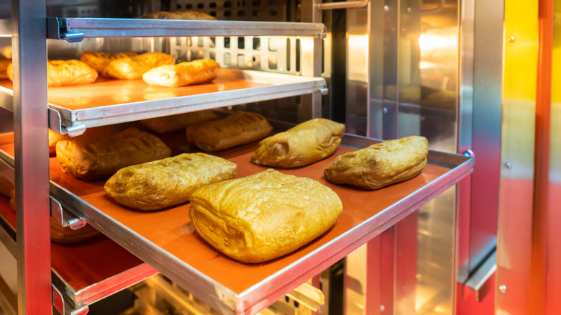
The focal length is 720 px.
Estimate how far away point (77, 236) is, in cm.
98.9
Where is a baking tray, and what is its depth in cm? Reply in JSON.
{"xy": [172, 28], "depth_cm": 90.2}
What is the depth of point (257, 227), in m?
0.739
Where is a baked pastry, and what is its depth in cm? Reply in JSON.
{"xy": [262, 213], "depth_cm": 75.7}
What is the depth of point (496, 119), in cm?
108.5
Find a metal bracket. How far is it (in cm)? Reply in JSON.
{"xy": [61, 128], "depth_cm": 81.8}
